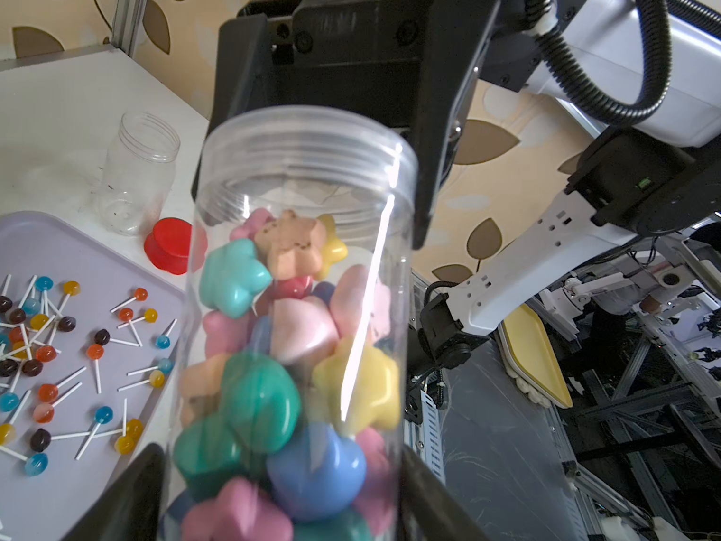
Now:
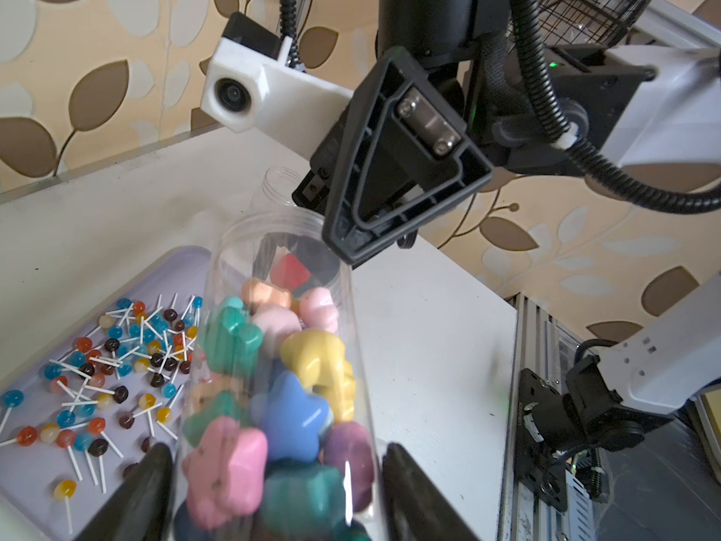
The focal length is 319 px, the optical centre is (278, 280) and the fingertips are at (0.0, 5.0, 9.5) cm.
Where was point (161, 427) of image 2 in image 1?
[1, 450]
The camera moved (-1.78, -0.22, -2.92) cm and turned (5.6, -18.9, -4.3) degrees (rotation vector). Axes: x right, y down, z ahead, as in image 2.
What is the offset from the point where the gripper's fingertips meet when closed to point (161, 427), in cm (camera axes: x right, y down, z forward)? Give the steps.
In image 1: (1, 450)
Lens distortion: small
Corrected for the turn = (1, 450) rotated by (-5.6, 18.9, 4.3) degrees = (130, 439)
Disparity in x = 130 − 161 = -31 px
Pixels from centre = 130 − 278 = -148 px
Depth = (focal length × move right − pixels from centre × move ahead) ÷ disparity = (319 × (-1.78) − (-148) × (-2.92)) ÷ (-31) = (-567.82 − 432.16) ÷ (-31) = -999.98 ÷ (-31) = 32.3 cm
Right of the camera ≈ -11.9 cm
Down from the camera ≈ 14.0 cm
From the fingertips = (right, down, depth) − fingertips = (-11.9, 14.0, 32.3) − (0.0, 5.0, 9.5) = (-11.9, 9.0, 22.8) cm
Between the fingers? no
